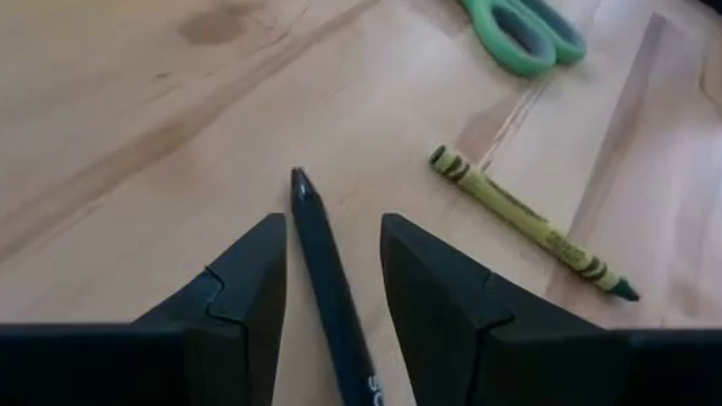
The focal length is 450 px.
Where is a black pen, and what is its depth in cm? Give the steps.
Position in the image: (329, 281)
Opposite edges: (315, 294), (348, 283)
Apparent size = √((348 - 315)² + (294 - 283)²) = 35 px
Actual size ≈ 1.0 cm
Distance from the camera = focal length × actual size / apparent size = 450 × 1.0 / 35 = 12.9 cm
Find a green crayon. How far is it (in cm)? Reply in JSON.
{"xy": [527, 221], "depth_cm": 17.3}
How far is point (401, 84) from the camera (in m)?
0.199
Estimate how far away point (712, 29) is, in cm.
37.0
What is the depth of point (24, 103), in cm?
13.6
